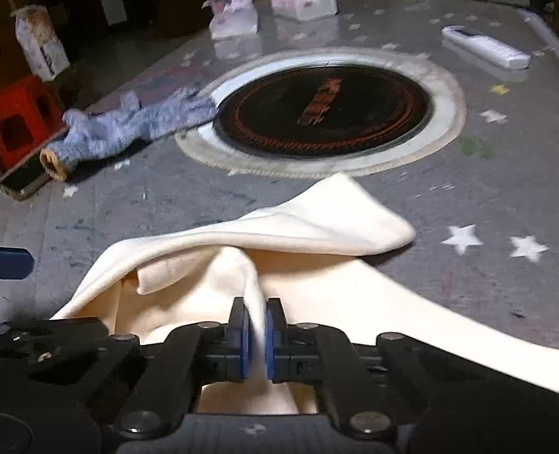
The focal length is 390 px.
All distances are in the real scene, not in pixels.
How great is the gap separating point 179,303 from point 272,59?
0.452 metres

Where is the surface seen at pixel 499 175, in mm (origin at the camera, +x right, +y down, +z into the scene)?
(173, -39, 270)

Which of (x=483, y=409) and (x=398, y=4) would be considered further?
(x=398, y=4)

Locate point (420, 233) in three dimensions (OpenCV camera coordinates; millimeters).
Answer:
(91, 4, 241)

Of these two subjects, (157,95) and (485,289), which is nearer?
(485,289)

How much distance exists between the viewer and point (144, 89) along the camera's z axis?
52.3 cm

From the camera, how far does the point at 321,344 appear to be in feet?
0.297

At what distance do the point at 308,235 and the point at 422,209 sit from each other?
0.100 m

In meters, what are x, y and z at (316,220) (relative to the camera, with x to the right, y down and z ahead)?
(0.022, -0.004, 0.235)

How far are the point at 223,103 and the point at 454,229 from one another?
1.003ft

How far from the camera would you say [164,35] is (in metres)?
3.448

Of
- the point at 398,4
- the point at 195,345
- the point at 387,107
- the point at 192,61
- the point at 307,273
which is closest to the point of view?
the point at 195,345

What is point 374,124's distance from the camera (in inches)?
13.99

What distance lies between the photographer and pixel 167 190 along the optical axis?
316mm

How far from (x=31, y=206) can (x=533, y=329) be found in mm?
427

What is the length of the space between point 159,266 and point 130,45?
4.160 meters

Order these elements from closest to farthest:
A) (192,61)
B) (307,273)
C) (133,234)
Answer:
(307,273)
(133,234)
(192,61)

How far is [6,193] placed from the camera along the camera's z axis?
1.204 ft

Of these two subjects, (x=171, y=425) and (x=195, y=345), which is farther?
(x=195, y=345)

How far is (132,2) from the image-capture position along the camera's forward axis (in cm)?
381.9

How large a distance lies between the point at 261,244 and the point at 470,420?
12.8cm

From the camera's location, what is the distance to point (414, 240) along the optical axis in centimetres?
23.7

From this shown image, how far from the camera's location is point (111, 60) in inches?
129.27
